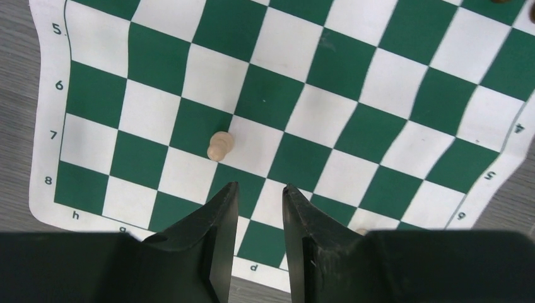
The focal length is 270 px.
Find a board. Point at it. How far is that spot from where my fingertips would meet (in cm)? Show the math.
Where the fingertips would meet: pixel (258, 188), depth: about 14.9 cm
Board: pixel (368, 97), depth: about 17.9 cm
Forward = object depth - fingertip depth = 17.9 - 14.9 = 3.0 cm
Right of the fingertips: about 7.2 cm
Down from the fingertips: about -5.6 cm
Straight-line distance = sqrt(forward^2 + right^2 + down^2) = sqrt(3.0^2 + 7.2^2 + (-5.6)^2) = 9.6 cm
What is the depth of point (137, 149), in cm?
19.6
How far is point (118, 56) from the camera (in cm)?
17.3
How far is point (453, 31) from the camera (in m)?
0.170
